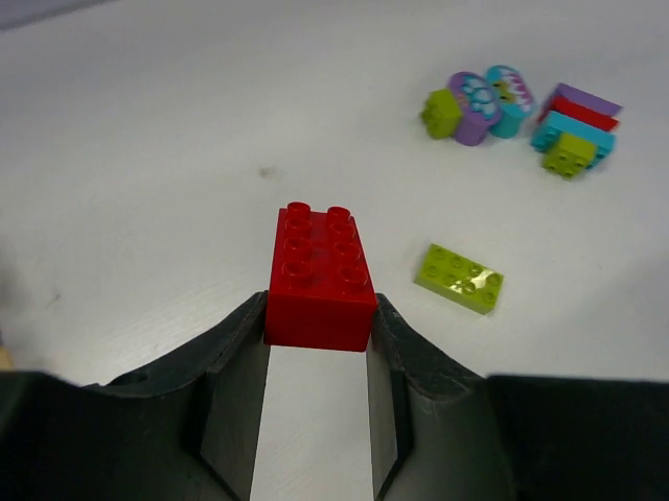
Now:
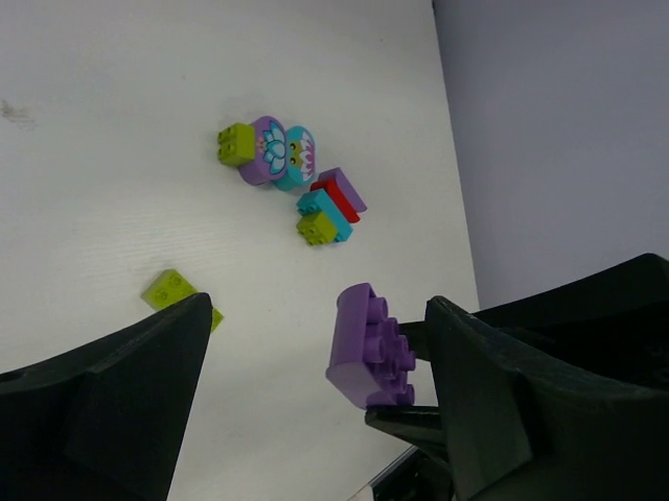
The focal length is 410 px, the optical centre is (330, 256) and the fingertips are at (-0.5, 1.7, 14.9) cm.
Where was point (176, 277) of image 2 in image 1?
[438, 250]
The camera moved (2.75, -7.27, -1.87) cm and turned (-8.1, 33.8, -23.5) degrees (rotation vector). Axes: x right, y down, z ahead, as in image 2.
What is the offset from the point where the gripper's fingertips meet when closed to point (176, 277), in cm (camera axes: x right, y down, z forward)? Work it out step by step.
In image 1: (438, 250)
Lens distortion: small
Corrected for the turn = (438, 250) rotated by (8.1, -33.8, 23.5) degrees = (201, 184)
Parallax in y = 184 - 277 = -93 px
Pixels from centre = 184 - 256 = -72 px
Depth = (focal length * move down - pixels from centre * move ahead) / parallax = (410 * (-7.27) - (-72) * (-1.87)) / (-93) = (-2980.7 - 134.64) / (-93) = -3115.34 / (-93) = 33.5 cm
Right of the camera = (x - centre x) * depth / focal length = (176 - 330) * 33.5 / 410 = -12.6 cm
Down from the camera = (y - centre y) * depth / focal length = (277 - 256) * 33.5 / 410 = 1.7 cm
From the fingertips = (right, down, depth) - fingertips = (-12.6, 1.7, 33.5) - (-0.5, 1.7, 14.9) = (-12.1, 0.0, 18.6) cm
Between the fingers? no
